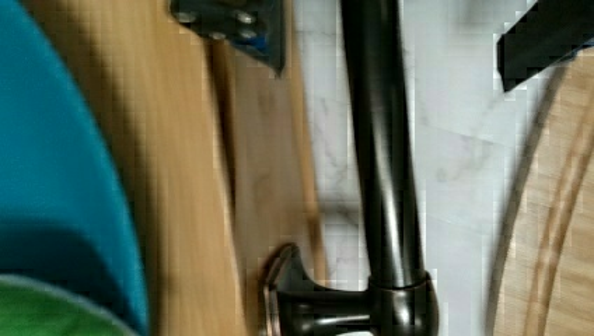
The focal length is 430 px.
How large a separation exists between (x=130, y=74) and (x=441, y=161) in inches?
6.75

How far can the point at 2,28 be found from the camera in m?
0.12

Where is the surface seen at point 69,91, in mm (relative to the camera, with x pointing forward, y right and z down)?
(111, -60, -18)

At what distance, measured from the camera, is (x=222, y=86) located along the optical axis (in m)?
0.14

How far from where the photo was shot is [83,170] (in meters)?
0.12

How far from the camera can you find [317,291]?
177 millimetres

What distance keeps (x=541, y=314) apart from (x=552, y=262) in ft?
0.10

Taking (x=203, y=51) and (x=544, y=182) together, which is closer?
(x=203, y=51)

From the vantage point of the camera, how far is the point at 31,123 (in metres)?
0.13

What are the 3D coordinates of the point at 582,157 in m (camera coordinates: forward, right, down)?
(0.210, 0.135, -0.003)

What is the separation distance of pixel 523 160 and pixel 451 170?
3.6 centimetres

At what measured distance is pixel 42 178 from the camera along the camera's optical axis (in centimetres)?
13.6

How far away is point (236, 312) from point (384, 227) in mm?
63

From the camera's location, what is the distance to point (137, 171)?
0.14 meters

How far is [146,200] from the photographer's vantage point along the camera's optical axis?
0.14m

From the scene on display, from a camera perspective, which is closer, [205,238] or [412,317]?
[205,238]

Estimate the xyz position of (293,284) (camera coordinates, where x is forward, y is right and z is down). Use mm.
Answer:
(174, -4, 49)

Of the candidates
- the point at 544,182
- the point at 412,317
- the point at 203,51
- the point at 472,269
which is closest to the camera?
the point at 203,51

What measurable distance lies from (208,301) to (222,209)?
3.1 centimetres

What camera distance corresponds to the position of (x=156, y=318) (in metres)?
0.14

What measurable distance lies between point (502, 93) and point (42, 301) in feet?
0.72

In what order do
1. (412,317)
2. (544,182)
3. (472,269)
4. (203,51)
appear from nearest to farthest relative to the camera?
(203,51)
(412,317)
(544,182)
(472,269)
